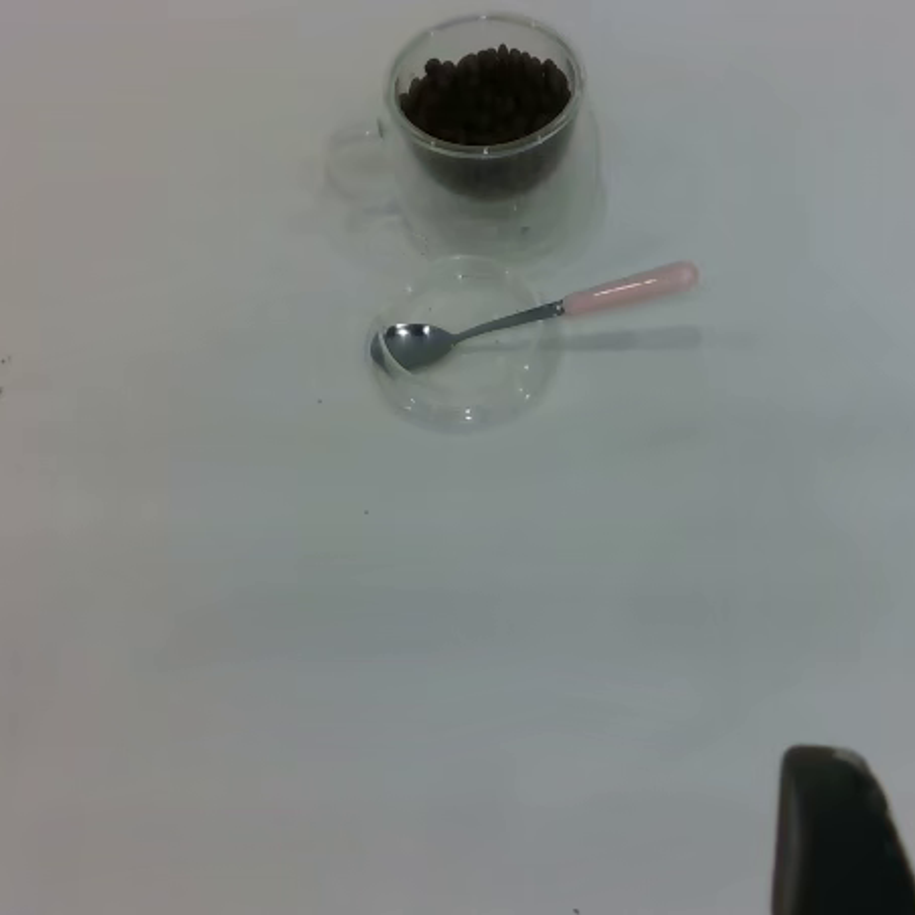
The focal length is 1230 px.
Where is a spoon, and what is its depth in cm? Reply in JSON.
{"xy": [416, 345], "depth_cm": 56.4}
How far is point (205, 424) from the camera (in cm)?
55.2
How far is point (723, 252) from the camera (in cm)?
58.7
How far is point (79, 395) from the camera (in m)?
0.562
